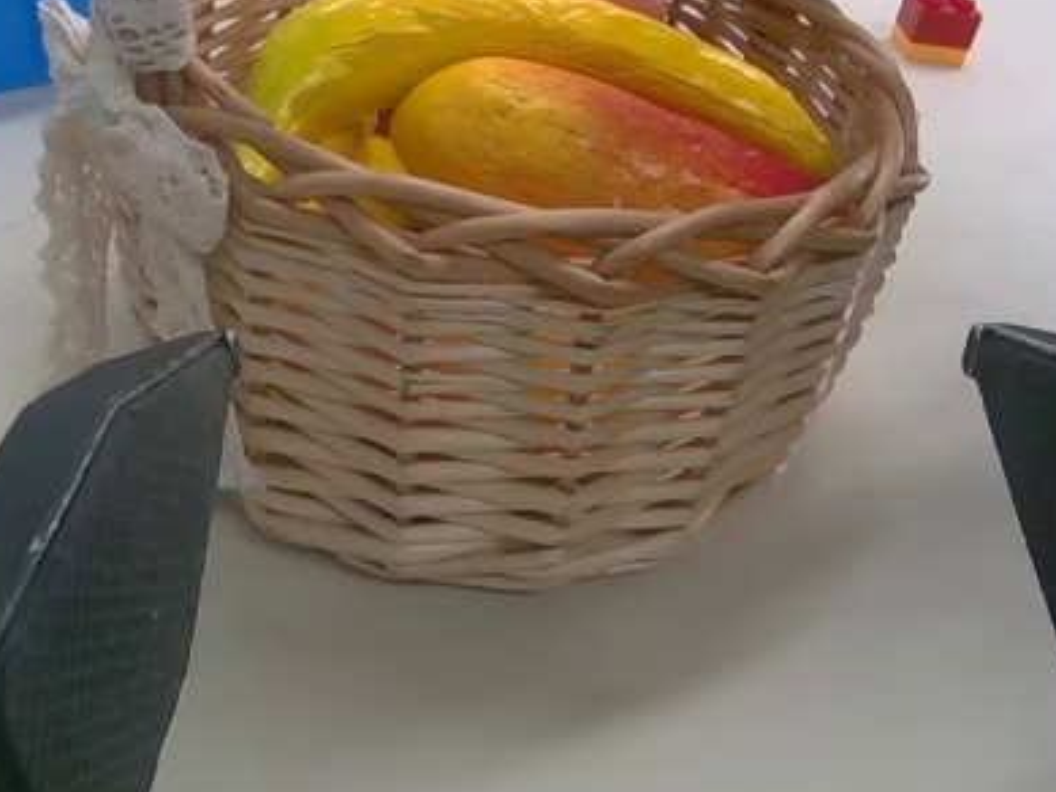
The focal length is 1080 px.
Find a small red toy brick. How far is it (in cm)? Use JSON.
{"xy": [937, 23], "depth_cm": 55.1}
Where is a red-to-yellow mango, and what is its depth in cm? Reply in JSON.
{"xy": [517, 131], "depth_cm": 25.0}
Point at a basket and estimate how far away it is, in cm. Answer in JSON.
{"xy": [498, 397], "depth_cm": 19.9}
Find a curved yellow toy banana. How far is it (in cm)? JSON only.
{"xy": [348, 52], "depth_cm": 25.8}
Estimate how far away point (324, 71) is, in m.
0.257
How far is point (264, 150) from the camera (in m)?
0.186
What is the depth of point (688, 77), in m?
0.271
